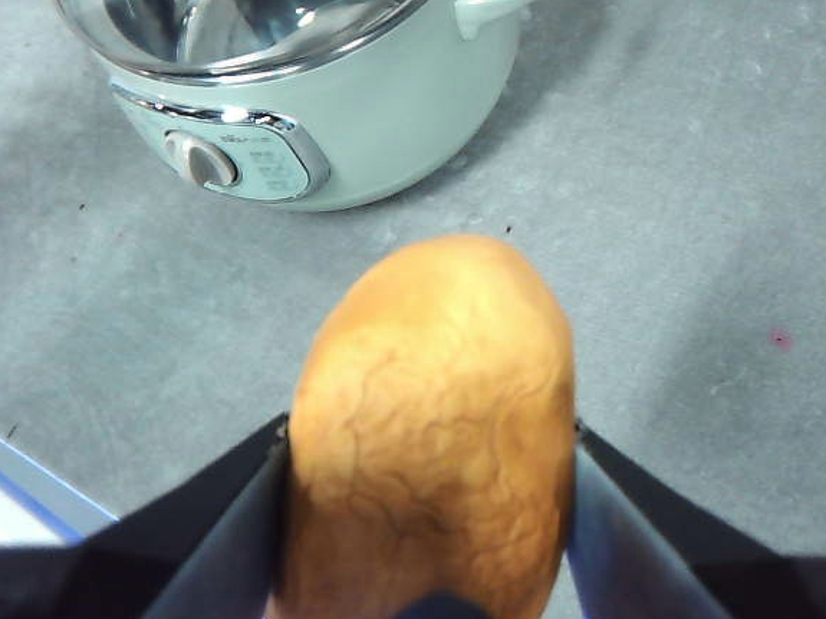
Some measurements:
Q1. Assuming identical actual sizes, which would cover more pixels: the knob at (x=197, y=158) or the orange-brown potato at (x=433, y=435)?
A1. the orange-brown potato

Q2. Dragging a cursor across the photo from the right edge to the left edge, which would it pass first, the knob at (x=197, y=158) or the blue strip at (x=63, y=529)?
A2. the knob

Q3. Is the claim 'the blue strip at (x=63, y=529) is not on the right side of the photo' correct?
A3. yes

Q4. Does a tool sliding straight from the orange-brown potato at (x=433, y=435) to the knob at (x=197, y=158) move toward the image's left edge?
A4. yes

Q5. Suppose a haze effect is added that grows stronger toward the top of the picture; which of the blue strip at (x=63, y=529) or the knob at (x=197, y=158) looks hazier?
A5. the knob

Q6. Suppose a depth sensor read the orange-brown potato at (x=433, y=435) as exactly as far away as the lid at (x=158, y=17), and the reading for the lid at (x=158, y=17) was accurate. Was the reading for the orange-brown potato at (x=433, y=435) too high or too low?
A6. too high

